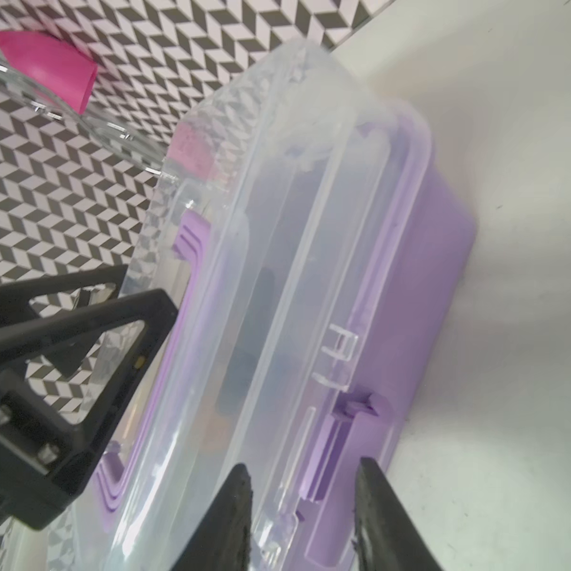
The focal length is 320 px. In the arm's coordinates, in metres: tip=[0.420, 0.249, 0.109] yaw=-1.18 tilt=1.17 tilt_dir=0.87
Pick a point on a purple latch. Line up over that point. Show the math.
Purple latch: pixel (341, 446)
Spot straight below the gripper: (428, 477)
Offset right in the picture ≈ -0.007 m
Offset up in the picture ≈ 0.010 m
Picture right, in the arm's axes = (cos(yaw), sin(yaw)) = (cos(-1.18), sin(-1.18)) = (0.381, -0.925)
Picture up, in the arm's axes = (-sin(yaw), cos(yaw)) = (0.925, 0.381)
Move = offset right × picture right + offset up × picture up = -0.007 × (0.381, -0.925) + 0.010 × (0.925, 0.381) = (0.007, 0.010) m
Target = tip + move = (0.420, 0.249) + (0.007, 0.010) = (0.427, 0.259) m
Distance to move = √(0.007² + 0.010²) = 0.012 m
Lined up to begin with (within 0.02 m)? 0.012 < 0.02, so yes
